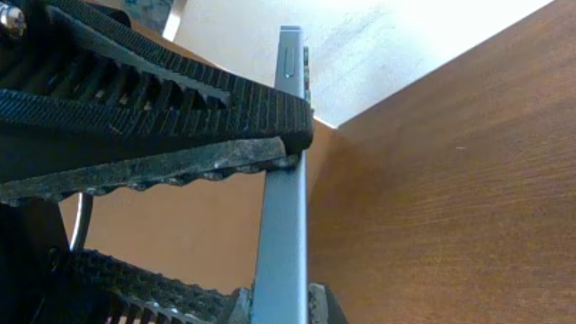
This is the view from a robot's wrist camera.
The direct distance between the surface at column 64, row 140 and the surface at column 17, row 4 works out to 36 millimetres.
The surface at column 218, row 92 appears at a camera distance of 84 millimetres.
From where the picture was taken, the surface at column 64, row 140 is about 66 millimetres away.
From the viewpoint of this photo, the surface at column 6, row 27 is 79 millimetres away.
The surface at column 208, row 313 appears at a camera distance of 136 millimetres.
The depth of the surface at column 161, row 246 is 709 millimetres.
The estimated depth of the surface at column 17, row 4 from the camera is 84 millimetres.
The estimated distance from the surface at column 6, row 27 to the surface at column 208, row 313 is 93 millimetres.
